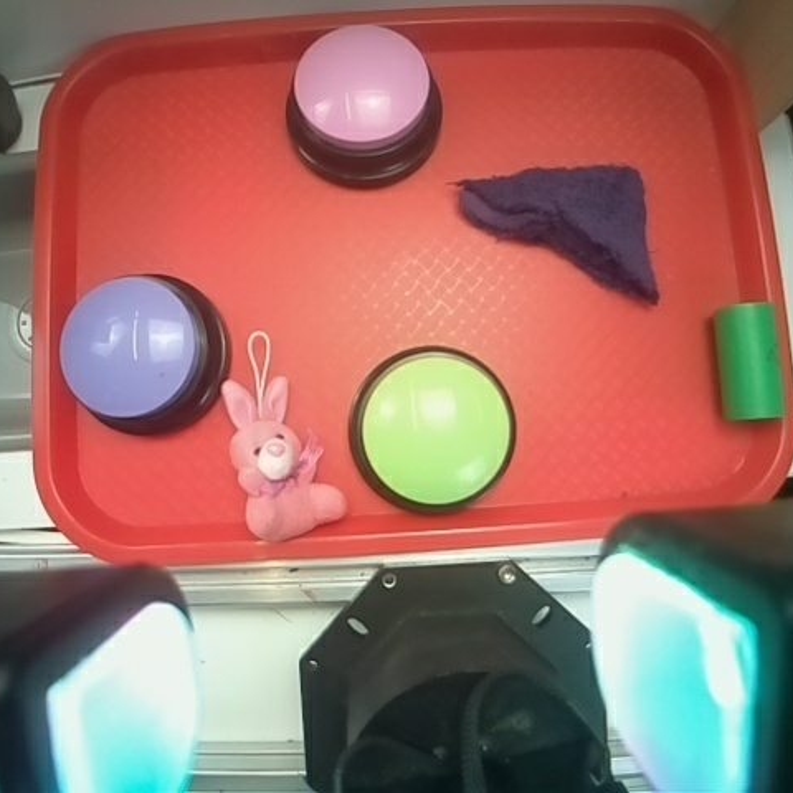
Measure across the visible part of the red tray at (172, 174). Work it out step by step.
Actual size ~ 41.2 cm
Opposite edges: (38, 302), (775, 261)
Size in pixels = sqrt((775 - 38)**2 + (302 - 261)**2) = 738 px
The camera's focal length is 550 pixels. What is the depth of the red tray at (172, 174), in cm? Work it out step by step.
Distance from the camera = focal length * actual size / size in pixels = 550 * 41.2 / 738 = 30.7 cm
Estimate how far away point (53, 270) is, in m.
0.294
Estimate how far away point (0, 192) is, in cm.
31.7
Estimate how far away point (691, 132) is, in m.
0.309
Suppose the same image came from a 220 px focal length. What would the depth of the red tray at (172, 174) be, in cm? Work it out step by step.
Distance from the camera = focal length * actual size / size in pixels = 220 * 41.2 / 738 = 12.3 cm
